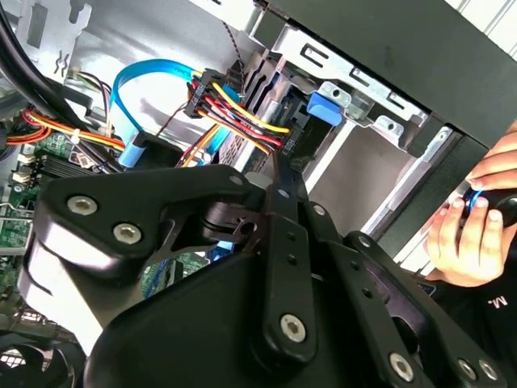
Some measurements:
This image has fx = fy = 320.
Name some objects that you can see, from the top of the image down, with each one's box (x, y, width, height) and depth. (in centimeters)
1. blue flat cable: [207, 85, 33, 71]; 23.7 cm
2. black cooling fan: [0, 332, 86, 56]; 31.4 cm

